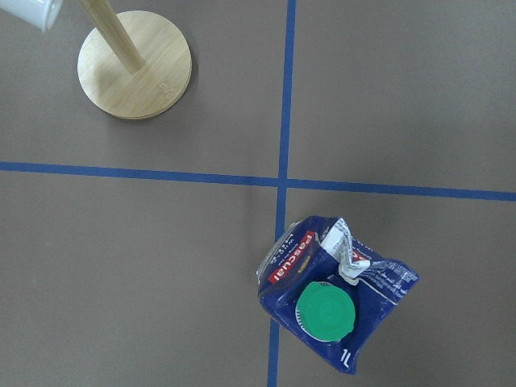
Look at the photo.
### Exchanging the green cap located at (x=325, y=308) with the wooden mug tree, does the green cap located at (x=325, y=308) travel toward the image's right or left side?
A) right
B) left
B

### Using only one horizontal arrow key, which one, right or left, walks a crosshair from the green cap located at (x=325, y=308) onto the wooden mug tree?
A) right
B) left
B

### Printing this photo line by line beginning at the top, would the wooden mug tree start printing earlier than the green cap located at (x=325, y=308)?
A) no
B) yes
B

